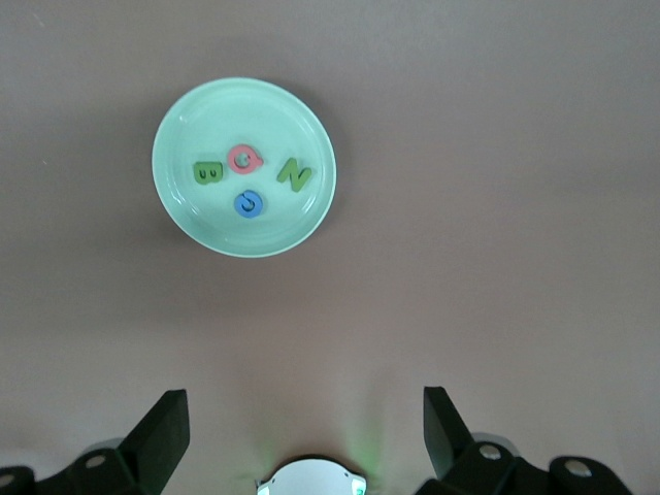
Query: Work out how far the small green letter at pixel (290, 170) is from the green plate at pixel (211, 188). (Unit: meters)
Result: I get 0.094 m.
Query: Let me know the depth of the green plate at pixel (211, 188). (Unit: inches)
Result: The green plate at pixel (211, 188) sits about 18.1 in away.
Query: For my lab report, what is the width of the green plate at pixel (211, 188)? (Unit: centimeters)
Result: About 19.7 cm across.
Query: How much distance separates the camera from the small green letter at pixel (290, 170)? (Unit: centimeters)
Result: Roughly 45.2 cm from the viewpoint.
